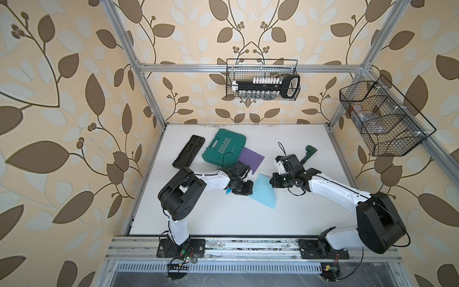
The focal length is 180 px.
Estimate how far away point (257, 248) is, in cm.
75.9
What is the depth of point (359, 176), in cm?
98.3
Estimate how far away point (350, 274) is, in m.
0.687
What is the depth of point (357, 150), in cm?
100.8
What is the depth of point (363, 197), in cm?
46.9
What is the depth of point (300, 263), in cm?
71.3
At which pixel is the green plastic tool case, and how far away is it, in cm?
(225, 149), 102.9 cm
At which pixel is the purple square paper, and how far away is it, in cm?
(248, 157), 109.5 cm
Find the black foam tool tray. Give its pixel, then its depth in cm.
(185, 158), 103.7 cm
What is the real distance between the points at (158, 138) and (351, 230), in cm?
117.3
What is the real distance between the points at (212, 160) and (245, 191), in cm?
27.9
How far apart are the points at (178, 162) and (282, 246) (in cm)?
67.7
